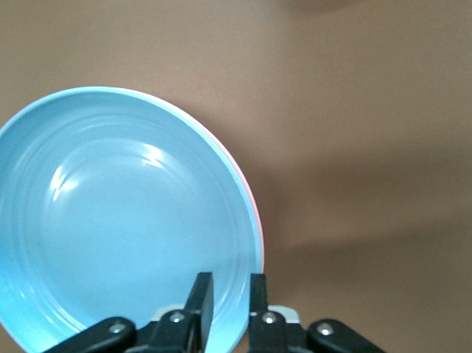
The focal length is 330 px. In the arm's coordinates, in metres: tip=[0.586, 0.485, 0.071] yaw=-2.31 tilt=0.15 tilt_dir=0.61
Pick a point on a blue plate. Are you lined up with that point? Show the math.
Blue plate: at (111, 198)
Where the gripper would land: (247, 261)
Gap right in the picture ≈ -0.099 m
Gap up in the picture ≈ 0.037 m
Picture right, in the arm's axes = (cos(yaw), sin(yaw)) = (cos(-2.31), sin(-2.31)) = (-0.674, -0.739)
Picture up, in the arm's axes = (-sin(yaw), cos(yaw)) = (0.739, -0.674)
Move = gap right * picture right + gap up * picture up = -0.099 * (-0.674, -0.739) + 0.037 * (0.739, -0.674) = (0.094, 0.048) m
Target = tip + move = (0.586, 0.485) + (0.094, 0.048) = (0.680, 0.533) m
Distance to move = sqrt(0.094^2 + 0.048^2) = 0.106 m
Lined up (within 0.02 m)? 0.106 >= 0.02, so no
